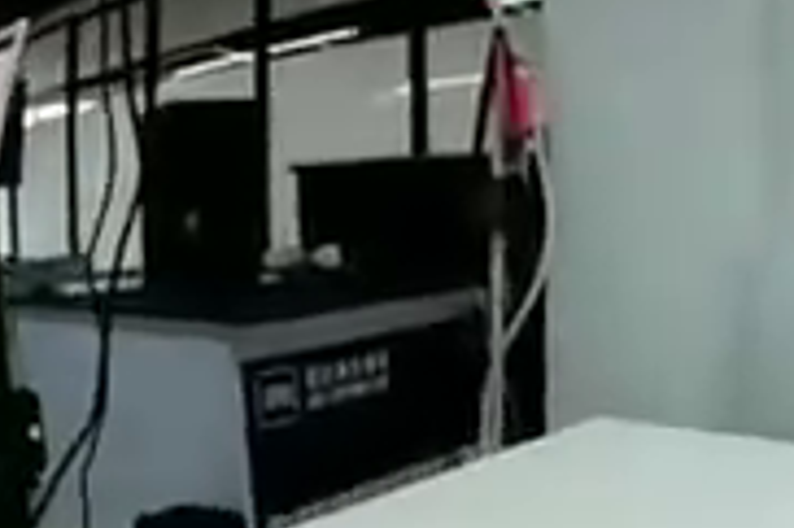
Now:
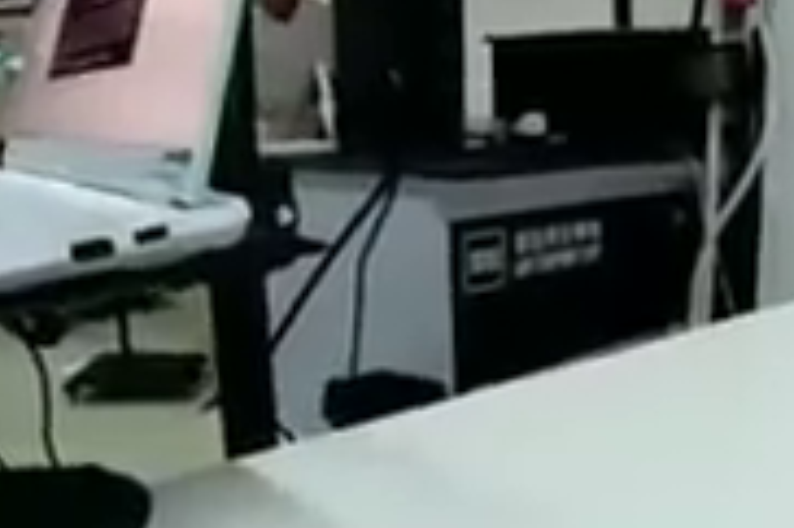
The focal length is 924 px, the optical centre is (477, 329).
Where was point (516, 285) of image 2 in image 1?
[310, 418]
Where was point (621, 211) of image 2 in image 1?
[408, 341]
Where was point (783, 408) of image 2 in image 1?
out of view
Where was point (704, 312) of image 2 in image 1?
[494, 431]
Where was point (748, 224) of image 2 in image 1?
[532, 344]
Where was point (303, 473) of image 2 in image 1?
out of view
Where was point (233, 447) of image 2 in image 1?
out of view
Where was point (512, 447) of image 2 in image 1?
out of view
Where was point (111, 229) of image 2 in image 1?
out of view
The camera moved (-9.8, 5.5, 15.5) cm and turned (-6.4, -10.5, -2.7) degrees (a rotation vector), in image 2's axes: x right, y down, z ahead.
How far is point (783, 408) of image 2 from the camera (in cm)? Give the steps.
In image 1: out of view, so can't triangulate
Depth by eye ≈ 51.2 cm
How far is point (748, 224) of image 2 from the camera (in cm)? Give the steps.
In image 1: (532, 344)
Lens distortion: too large to triangulate
Depth by eye ≈ 263.2 cm
